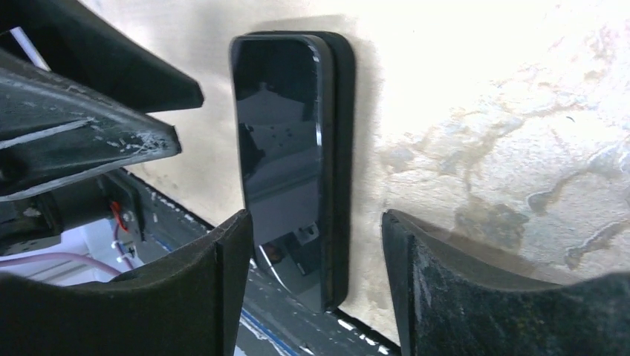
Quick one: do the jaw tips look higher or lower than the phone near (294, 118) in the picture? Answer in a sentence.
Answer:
The jaw tips are lower in the picture.
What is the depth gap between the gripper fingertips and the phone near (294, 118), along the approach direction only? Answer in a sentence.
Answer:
The approach depth from the fingertips to the phone is about 33 mm.
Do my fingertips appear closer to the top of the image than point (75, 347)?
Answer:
Yes.
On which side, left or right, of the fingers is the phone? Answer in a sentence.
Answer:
With respect to the fingers, the phone is located on the left.
